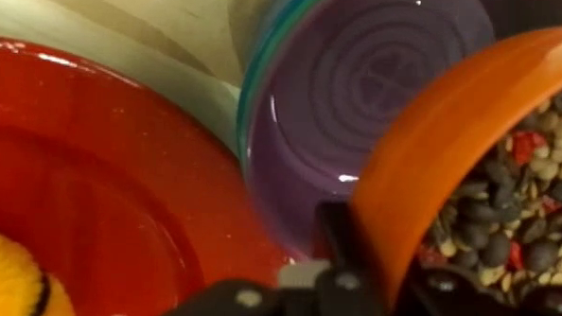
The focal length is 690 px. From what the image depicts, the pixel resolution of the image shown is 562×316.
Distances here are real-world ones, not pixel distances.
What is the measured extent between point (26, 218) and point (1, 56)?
0.08m

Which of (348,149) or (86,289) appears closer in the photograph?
(348,149)

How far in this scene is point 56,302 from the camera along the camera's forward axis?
22.5cm

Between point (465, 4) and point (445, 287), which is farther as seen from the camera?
point (465, 4)

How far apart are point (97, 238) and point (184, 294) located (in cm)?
4.6

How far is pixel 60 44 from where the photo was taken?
0.765ft

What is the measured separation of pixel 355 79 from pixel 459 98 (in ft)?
0.35

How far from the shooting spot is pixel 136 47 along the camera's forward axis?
0.24 m

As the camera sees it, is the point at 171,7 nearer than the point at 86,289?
Yes

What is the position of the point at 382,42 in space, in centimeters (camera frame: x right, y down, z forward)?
(3.5, -4.0, 24.6)

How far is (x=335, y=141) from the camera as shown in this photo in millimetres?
260

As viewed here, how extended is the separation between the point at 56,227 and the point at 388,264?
168 millimetres

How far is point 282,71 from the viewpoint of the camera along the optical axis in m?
0.24

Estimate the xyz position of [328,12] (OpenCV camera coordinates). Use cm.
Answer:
(1.5, -4.8, 23.2)

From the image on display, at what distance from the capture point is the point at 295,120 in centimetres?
25.0

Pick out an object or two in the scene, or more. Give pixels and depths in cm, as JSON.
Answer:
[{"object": "red plate", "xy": [79, 89], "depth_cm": 21.9}]

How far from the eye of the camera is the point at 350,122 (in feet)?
0.85

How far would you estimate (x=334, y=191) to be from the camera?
10.59 inches
